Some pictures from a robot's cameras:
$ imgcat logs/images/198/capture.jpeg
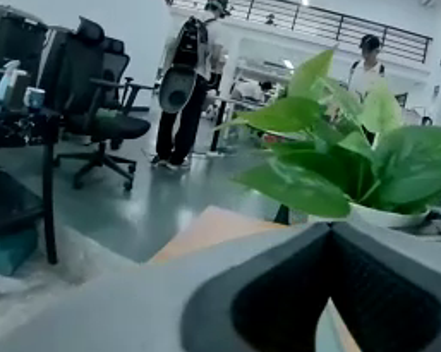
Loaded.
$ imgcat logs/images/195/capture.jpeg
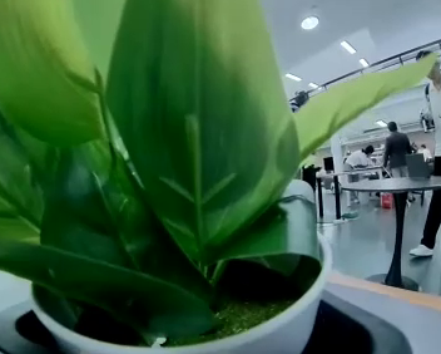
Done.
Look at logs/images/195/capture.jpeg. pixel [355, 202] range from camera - 12.5ft
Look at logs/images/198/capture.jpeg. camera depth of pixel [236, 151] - 13.1ft
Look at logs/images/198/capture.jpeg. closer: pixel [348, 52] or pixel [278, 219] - pixel [278, 219]
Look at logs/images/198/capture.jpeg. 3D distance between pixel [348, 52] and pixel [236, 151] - 12.2ft
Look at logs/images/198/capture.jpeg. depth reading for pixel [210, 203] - 7.3ft
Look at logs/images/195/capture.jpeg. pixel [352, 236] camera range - 7.0ft
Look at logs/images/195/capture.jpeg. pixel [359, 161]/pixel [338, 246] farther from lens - pixel [359, 161]
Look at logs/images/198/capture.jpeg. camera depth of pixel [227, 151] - 12.5ft
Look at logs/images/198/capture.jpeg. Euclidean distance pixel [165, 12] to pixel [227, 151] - 10.3ft
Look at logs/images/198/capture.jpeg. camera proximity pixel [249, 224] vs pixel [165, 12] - pixel [249, 224]
